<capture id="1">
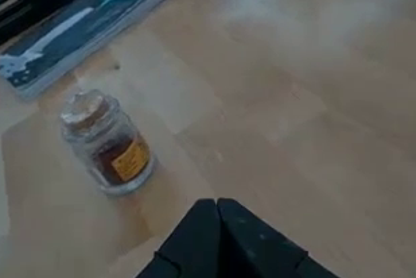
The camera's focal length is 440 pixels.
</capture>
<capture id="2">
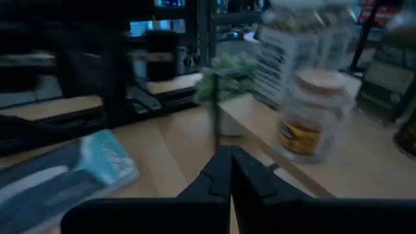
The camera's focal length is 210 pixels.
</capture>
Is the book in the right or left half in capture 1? left
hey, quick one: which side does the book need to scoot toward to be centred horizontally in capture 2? right
